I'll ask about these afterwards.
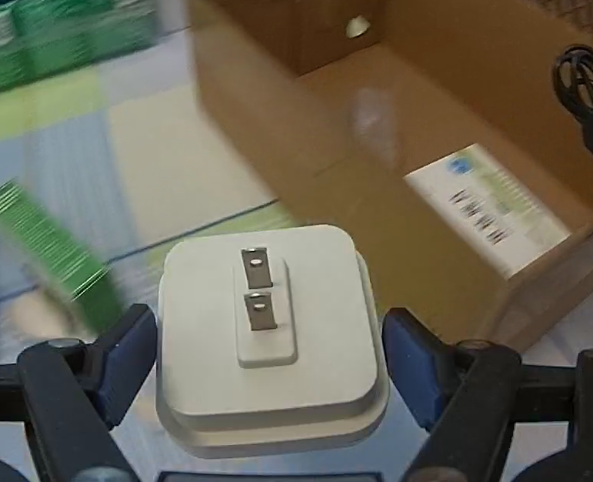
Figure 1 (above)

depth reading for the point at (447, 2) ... 48.0 centimetres
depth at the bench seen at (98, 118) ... 51.0 centimetres
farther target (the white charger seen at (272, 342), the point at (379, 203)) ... the point at (379, 203)
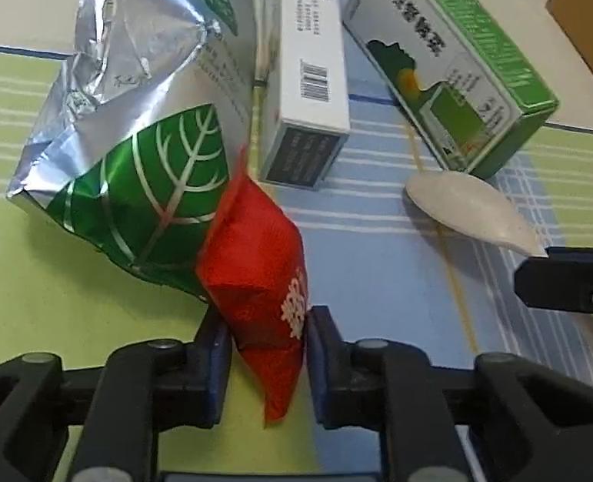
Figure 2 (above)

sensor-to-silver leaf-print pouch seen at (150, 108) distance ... 16.4 centimetres
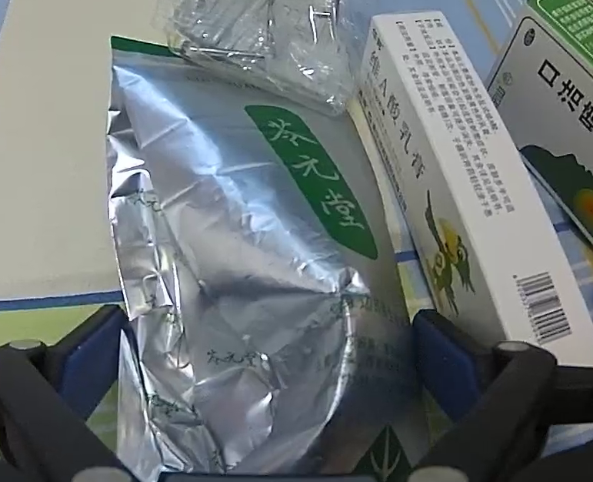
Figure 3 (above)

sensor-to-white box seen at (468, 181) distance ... 14.7 centimetres
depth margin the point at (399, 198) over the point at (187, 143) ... 4.5 centimetres
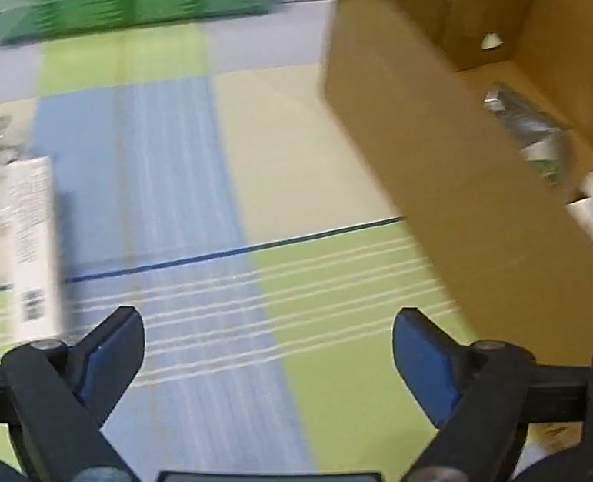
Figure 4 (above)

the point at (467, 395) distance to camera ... 8.6 centimetres
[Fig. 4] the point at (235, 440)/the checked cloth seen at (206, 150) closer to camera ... the point at (235, 440)
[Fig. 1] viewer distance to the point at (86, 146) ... 48.3 centimetres
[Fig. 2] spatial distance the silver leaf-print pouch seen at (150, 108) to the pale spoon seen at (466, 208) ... 12.2 centimetres
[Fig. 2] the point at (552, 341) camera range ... 22.2 centimetres
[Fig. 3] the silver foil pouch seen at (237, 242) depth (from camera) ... 12.6 centimetres
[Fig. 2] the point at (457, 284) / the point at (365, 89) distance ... 10.3 centimetres
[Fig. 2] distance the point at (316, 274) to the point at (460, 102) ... 9.9 centimetres
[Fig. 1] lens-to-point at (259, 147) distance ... 42.7 centimetres
